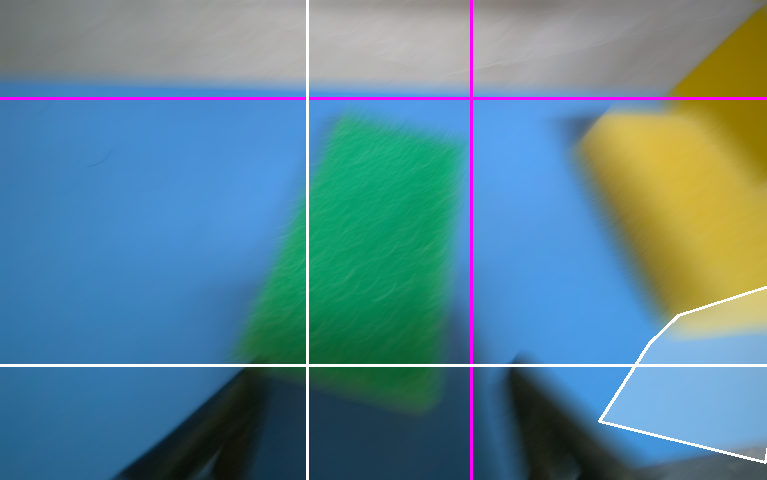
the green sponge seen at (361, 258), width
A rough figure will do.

Approximately 7 cm

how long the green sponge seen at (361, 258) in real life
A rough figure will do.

Approximately 12 cm

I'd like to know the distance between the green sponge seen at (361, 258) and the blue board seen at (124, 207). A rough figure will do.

Approximately 11 cm

